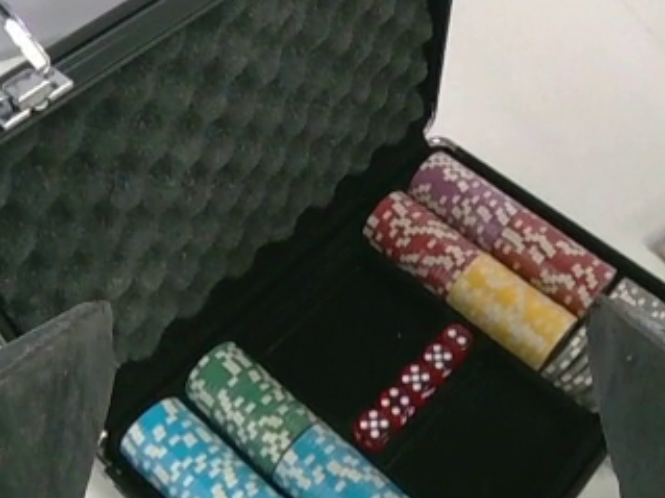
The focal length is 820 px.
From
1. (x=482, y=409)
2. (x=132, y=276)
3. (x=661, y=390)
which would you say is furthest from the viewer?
(x=482, y=409)

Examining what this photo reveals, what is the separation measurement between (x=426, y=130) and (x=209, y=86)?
8.41 inches

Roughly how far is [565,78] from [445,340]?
0.891ft

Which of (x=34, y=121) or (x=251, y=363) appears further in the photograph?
(x=251, y=363)

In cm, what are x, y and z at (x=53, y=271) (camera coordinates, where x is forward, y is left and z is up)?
(34.9, 11.8, -1.0)

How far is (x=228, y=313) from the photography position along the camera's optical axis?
0.47 metres

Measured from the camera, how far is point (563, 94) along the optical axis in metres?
0.62

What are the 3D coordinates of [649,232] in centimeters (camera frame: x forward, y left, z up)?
(54.6, -21.6, 1.1)

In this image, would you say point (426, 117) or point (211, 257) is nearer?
point (211, 257)

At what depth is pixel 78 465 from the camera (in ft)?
0.43

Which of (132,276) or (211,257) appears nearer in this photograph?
(132,276)

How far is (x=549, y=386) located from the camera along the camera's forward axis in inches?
17.92

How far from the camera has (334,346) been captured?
0.48 m

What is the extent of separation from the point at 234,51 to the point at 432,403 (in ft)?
0.74

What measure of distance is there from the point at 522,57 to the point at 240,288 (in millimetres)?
317

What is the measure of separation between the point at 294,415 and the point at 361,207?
14.4 cm

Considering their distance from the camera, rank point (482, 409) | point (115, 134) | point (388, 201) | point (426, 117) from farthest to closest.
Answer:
point (426, 117), point (388, 201), point (482, 409), point (115, 134)

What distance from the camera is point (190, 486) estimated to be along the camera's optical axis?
1.326 ft

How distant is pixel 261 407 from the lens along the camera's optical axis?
16.71 inches

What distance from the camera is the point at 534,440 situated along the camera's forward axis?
17.90 inches

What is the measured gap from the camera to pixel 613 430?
13.4 cm

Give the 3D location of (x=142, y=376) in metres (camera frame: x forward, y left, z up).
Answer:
(0.440, 0.101, -0.068)

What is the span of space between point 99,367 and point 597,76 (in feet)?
1.86
